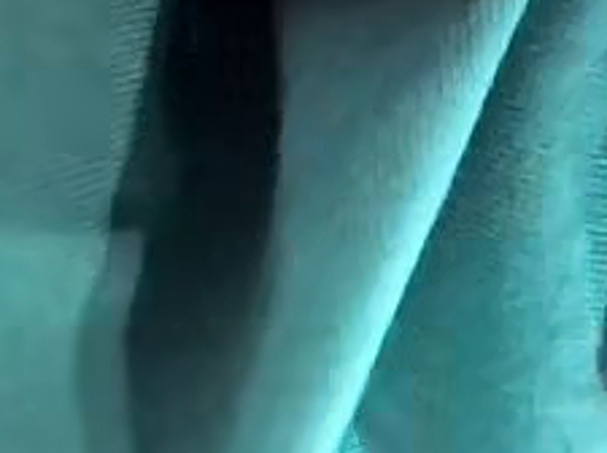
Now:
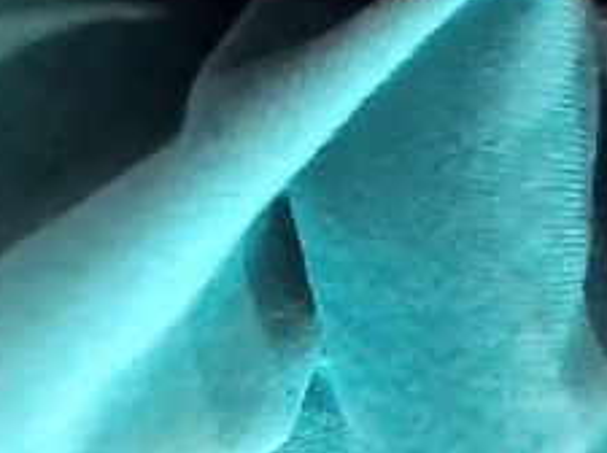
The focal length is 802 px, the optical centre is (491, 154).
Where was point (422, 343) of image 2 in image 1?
moved
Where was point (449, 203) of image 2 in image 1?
moved
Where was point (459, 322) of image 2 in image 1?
moved
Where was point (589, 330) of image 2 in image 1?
moved
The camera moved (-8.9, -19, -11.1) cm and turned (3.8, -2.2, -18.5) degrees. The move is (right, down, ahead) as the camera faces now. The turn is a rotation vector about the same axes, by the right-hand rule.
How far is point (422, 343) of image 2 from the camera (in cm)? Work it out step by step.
Match in image 1: it moved, so can't triangulate
Depth by eye ≈ 5.8 cm
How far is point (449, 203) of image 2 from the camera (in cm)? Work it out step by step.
Match in image 1: it moved, so can't triangulate
Depth by eye ≈ 5.6 cm
